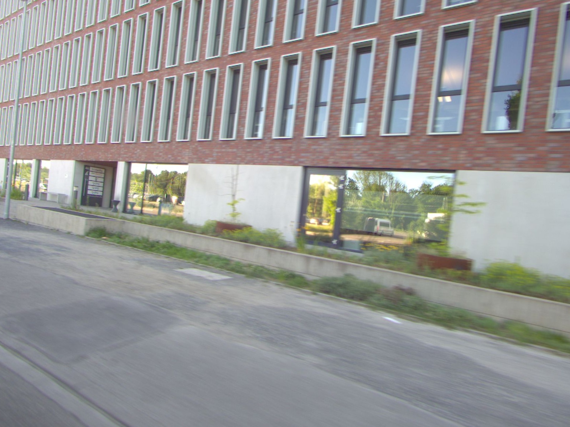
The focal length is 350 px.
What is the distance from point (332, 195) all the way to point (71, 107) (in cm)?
3545

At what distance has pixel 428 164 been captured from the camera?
392 inches

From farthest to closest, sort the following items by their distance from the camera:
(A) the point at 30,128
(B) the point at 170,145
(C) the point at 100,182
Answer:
1. (A) the point at 30,128
2. (C) the point at 100,182
3. (B) the point at 170,145

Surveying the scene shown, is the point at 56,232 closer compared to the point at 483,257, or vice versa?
the point at 483,257

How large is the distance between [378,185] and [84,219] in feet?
41.9

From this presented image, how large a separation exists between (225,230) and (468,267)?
268 inches

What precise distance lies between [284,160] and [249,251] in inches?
171

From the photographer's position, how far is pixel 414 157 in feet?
33.5

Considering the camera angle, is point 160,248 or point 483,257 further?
point 160,248

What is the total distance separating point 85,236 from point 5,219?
215 inches

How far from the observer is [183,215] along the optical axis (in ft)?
50.6

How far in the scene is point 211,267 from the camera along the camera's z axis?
8.86m

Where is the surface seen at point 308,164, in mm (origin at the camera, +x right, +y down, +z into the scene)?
(805, -1615, 12135)

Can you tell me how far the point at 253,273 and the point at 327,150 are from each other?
5264 millimetres

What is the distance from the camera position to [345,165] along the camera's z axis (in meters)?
11.3

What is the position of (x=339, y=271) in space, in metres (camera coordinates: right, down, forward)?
(1.26, 1.27, 8.01)

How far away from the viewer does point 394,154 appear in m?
10.5

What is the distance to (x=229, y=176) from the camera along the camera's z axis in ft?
46.3

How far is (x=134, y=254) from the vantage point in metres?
9.81

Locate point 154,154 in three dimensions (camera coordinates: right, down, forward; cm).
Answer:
(-629, -273, 1693)

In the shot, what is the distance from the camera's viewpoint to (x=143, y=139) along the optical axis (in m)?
17.5

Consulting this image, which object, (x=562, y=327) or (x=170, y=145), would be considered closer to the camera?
(x=562, y=327)

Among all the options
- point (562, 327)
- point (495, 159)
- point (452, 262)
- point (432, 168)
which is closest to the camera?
point (562, 327)
